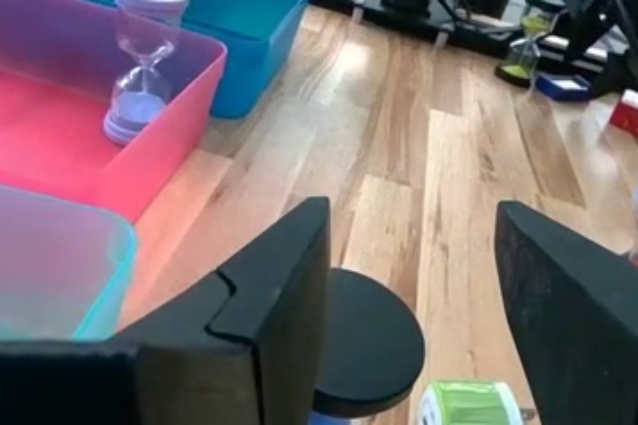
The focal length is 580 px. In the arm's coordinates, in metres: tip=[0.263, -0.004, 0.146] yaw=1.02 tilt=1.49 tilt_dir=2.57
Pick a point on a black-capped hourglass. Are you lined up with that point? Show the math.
Black-capped hourglass: at (365, 350)
Where the gripper would land, going straight down: below the image
Offset right in the image ≈ 0.006 m
Offset up in the image ≈ 0.024 m
Image right, in the arm's axes = (cos(yaw), sin(yaw)) = (cos(1.02), sin(1.02)) = (0.523, 0.852)
Image up, in the arm's axes = (-sin(yaw), cos(yaw)) = (-0.852, 0.523)
Move = offset right * image right + offset up * image up = 0.006 * (0.523, 0.852) + 0.024 * (-0.852, 0.523) = (-0.017, 0.018) m
Goal = tip + move = (0.263, -0.004) + (-0.017, 0.018) = (0.246, 0.014) m
Distance to move = sqrt((-0.017)^2 + 0.018^2) = 0.025 m
Lined up (within 0.02 m)? 0.025 >= 0.02, so no
